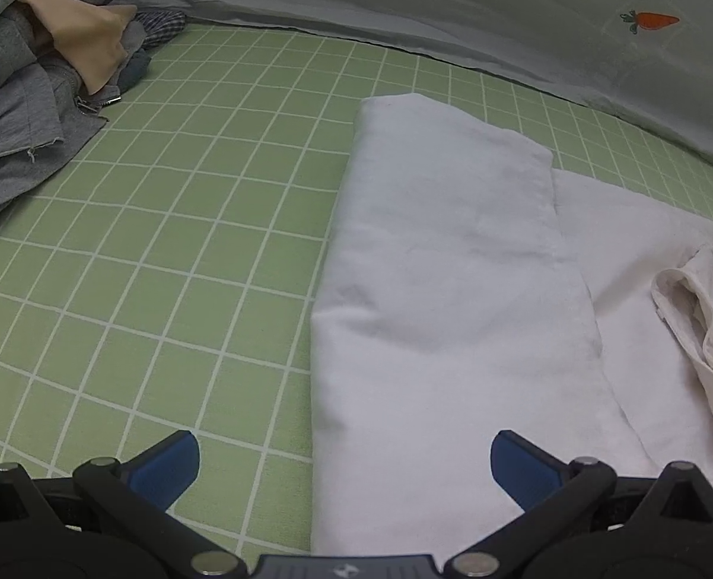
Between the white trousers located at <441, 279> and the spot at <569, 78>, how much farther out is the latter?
Looks like 0.225 m.
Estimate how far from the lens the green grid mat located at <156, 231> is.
0.281 m or so.
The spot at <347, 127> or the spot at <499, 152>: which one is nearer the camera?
Pretty sure it's the spot at <499, 152>.
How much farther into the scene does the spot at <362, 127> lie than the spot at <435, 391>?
About 0.065 m.
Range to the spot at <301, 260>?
I'd say 0.279 m.
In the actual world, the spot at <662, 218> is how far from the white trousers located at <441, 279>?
About 0.231 m, straight-line.
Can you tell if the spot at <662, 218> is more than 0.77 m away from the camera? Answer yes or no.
no
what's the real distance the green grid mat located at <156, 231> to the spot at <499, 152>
Approximately 0.242 m.
